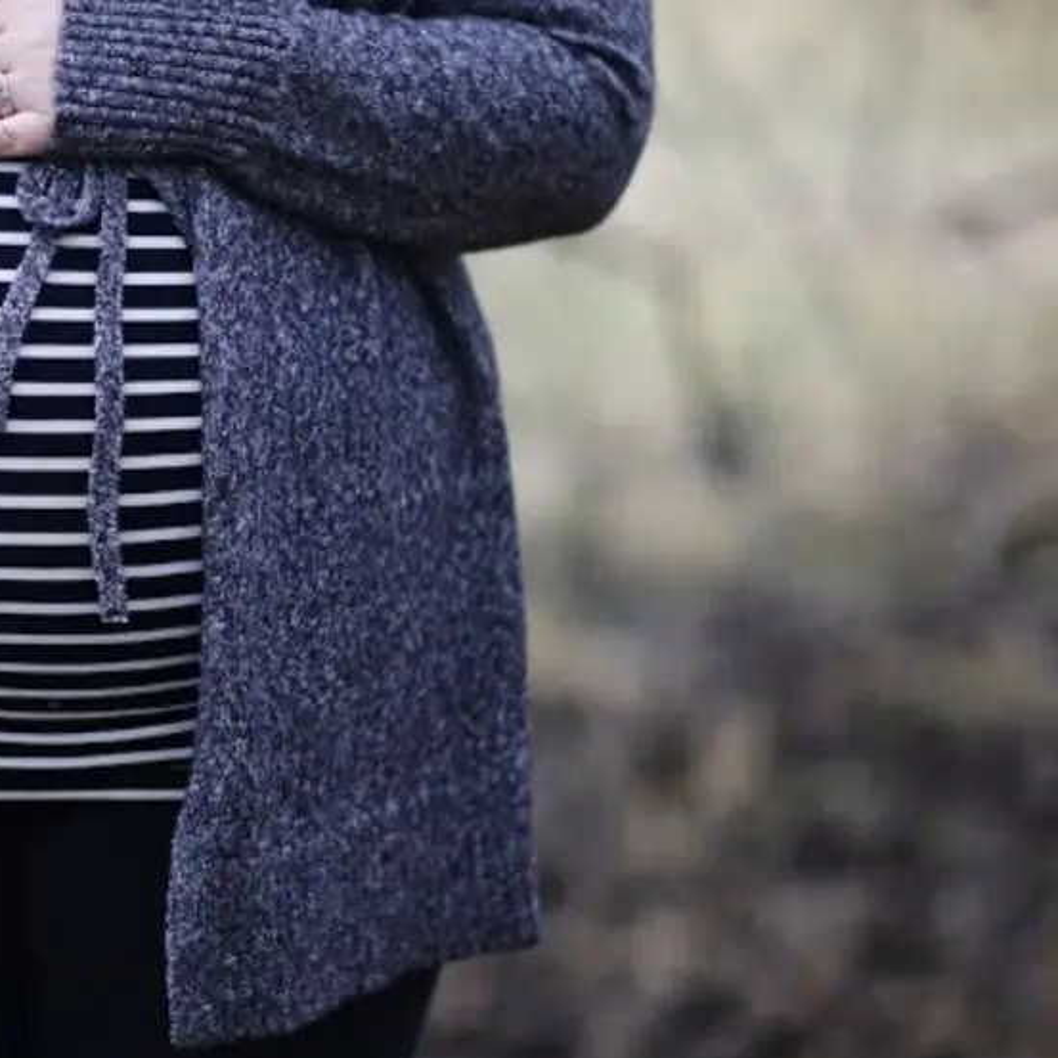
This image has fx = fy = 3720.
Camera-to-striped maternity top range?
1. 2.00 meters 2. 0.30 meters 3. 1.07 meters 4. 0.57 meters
1
